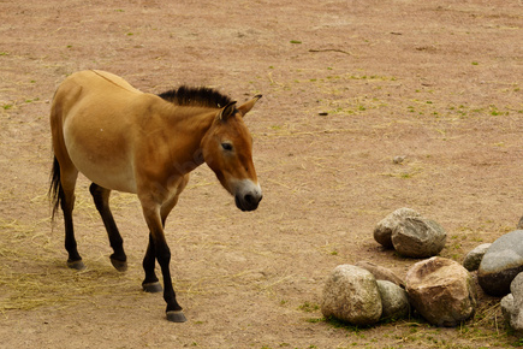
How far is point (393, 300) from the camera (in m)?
11.406
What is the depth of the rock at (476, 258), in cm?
1263.3
